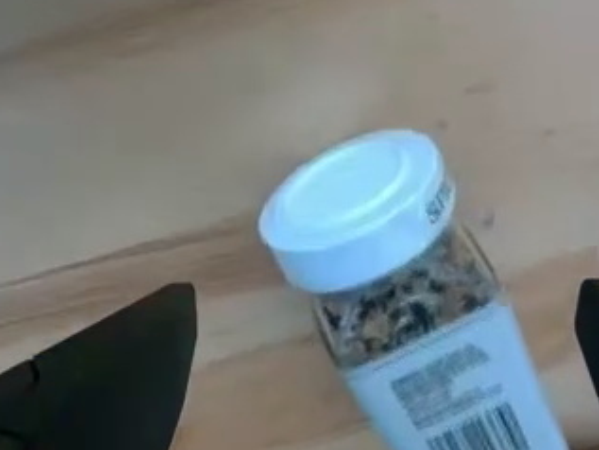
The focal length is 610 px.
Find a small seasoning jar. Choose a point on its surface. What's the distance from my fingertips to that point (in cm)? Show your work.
Where the fingertips would meet: at (388, 305), depth ~ 11.0 cm
Small seasoning jar: at (371, 246), depth ~ 12.4 cm
Ahead = object depth - fingertip depth = 12.4 - 11.0 = 1.4 cm
Right of the fingertips ~ -0.2 cm
Down from the fingertips ~ -0.9 cm
Distance = sqrt(ahead**2 + right**2 + down**2) = sqrt(1.4**2 + (-0.2)**2 + (-0.9)**2) = 1.7 cm
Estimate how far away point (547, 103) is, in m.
0.164
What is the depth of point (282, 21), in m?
0.145
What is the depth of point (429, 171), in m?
0.130
